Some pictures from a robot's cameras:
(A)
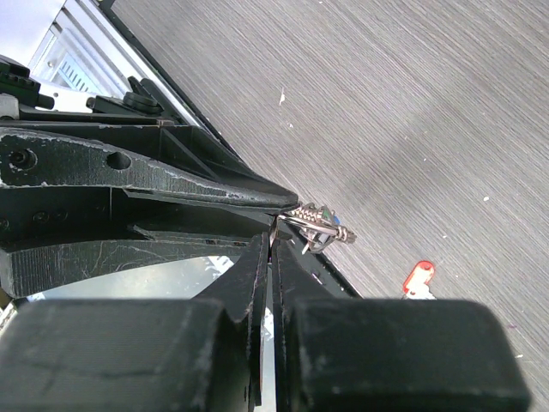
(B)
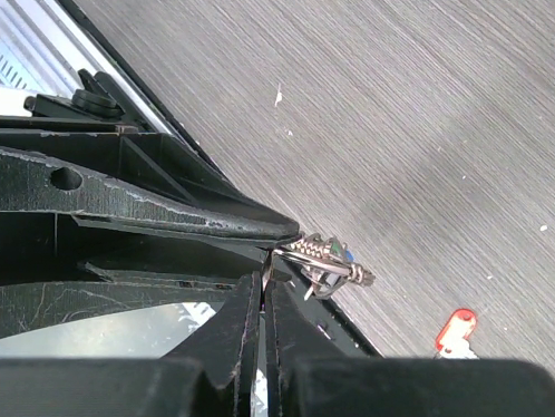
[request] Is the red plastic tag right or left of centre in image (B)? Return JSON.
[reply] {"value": "right"}
